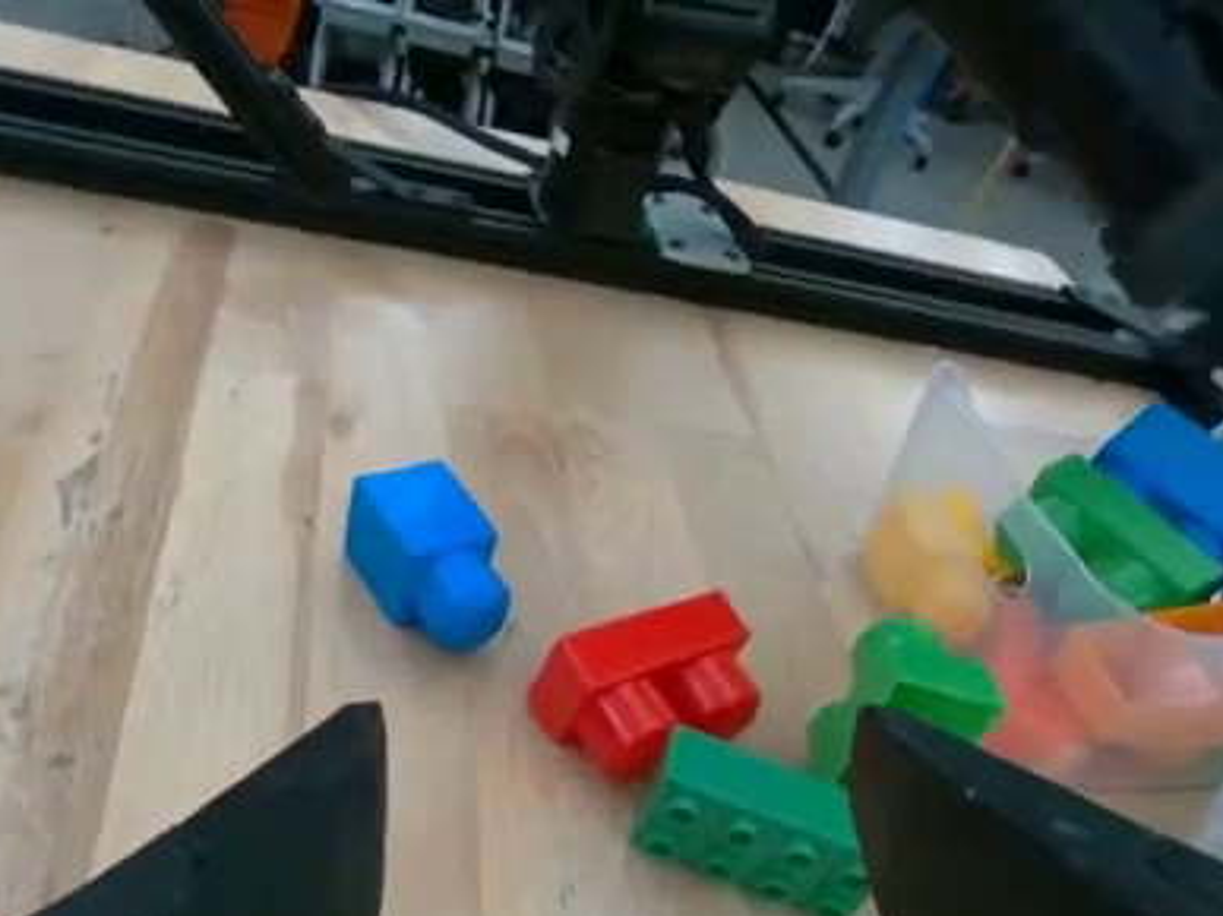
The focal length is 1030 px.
1. In a left-right mirrored copy of the photo, which side of the blue brick at (418, 532) is the green brick at (741, 819) on, left or right?
left
2. Reading across the image the way English is read, which one comes earlier, the green brick at (741, 819) or the blue brick at (418, 532)?
the blue brick
3. If paint floods the photo upward from the bottom, does the blue brick at (418, 532) stay clear of it longer than the green brick at (741, 819)?
yes
